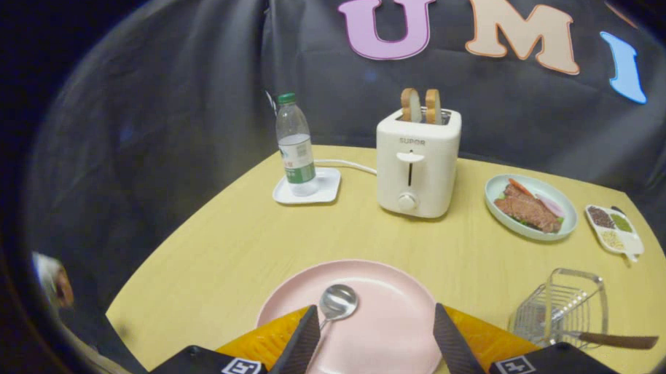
Looking at the table seen at column 224, row 251 and the white square coaster seen at column 310, row 191, the camera sits closer to the table.
Between the surface at column 378, row 134 and the surface at column 412, row 288, the one lying at greater depth is the surface at column 378, row 134.
The camera sees the surface at column 455, row 69 at a depth of 53 centimeters.
From the camera's viewpoint, the closer of the surface at column 430, row 163 and the surface at column 216, row 256 is the surface at column 430, row 163.
The estimated distance from the table seen at column 224, row 251 to the white square coaster seen at column 310, row 191 is 22 centimeters.
The distance separating the surface at column 455, row 69 and the surface at column 430, row 163 is roughly 44 centimeters.
From the viewpoint of this photo, the surface at column 479, row 207 is 39 centimeters away.
Relative to the camera, the surface at column 538, row 87 sits at a depth of 42 centimeters.
